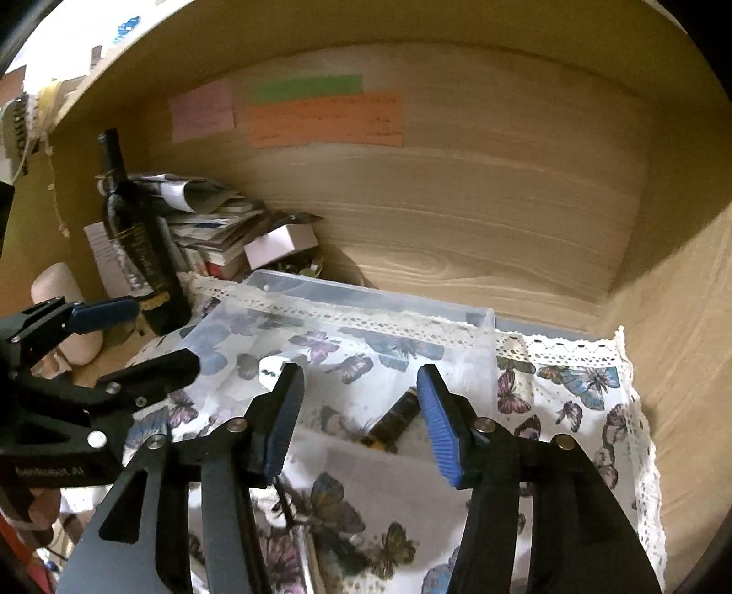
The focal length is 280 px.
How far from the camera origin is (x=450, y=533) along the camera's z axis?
0.498 ft

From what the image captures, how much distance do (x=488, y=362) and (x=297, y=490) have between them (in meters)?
0.182

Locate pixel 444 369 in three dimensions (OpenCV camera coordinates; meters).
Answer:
(0.091, 0.070, 0.283)

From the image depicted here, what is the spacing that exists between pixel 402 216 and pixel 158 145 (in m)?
0.458

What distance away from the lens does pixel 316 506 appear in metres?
0.176

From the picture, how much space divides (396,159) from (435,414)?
0.293m

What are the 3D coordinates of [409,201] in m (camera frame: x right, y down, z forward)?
(0.061, -0.124, 0.323)

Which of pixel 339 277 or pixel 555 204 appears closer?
pixel 555 204

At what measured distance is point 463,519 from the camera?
160mm

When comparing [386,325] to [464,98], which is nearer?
[464,98]

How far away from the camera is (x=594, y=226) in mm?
249

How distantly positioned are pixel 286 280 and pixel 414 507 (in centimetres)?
25.4

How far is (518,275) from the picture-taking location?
1.077ft

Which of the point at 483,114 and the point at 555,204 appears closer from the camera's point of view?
the point at 483,114

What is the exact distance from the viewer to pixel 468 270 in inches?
13.79

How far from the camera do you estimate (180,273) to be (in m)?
0.332

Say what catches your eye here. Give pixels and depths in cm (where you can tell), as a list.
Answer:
- dark wine bottle (133, 242): 25.1 cm
- clear plastic box (480, 320)

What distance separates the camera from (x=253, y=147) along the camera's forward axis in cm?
33.3
